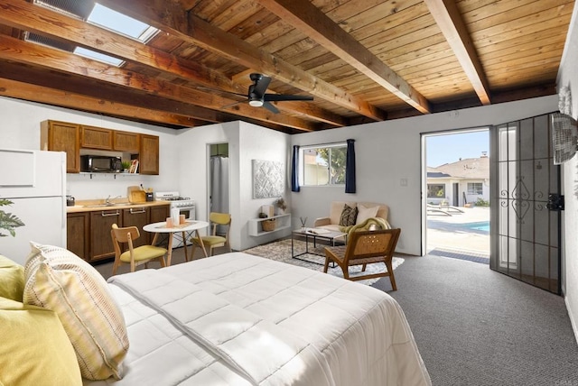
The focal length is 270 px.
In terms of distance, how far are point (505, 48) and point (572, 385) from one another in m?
2.84

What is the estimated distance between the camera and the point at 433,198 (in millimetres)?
11492

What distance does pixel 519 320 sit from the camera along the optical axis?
7.98 ft

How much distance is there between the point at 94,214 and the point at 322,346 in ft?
14.4

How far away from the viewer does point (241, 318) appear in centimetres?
117

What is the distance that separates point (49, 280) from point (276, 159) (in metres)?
5.27

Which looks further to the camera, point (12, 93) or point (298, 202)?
point (298, 202)

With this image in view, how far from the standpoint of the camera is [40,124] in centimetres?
418

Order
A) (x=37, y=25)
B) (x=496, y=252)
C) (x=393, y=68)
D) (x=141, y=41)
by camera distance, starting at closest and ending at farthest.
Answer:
1. (x=37, y=25)
2. (x=141, y=41)
3. (x=393, y=68)
4. (x=496, y=252)

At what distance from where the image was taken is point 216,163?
252 inches

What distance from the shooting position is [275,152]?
5945mm

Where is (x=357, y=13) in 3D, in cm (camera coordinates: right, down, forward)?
(54, -141, 215)

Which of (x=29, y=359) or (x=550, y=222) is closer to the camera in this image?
(x=29, y=359)

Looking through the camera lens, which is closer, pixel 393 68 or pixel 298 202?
pixel 393 68

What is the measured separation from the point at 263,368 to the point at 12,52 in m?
3.39

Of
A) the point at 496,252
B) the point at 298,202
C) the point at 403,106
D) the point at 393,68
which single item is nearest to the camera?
the point at 393,68

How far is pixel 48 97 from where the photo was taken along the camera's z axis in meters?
3.72

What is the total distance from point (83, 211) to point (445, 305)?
4859mm

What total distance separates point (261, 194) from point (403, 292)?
3.27m

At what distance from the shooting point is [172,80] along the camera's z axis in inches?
139

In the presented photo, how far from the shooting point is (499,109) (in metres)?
3.96

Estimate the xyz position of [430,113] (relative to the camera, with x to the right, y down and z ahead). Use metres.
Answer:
(2.35, -1.33, 4.54)

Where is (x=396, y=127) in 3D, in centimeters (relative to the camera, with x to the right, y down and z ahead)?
(194, -119, 494)
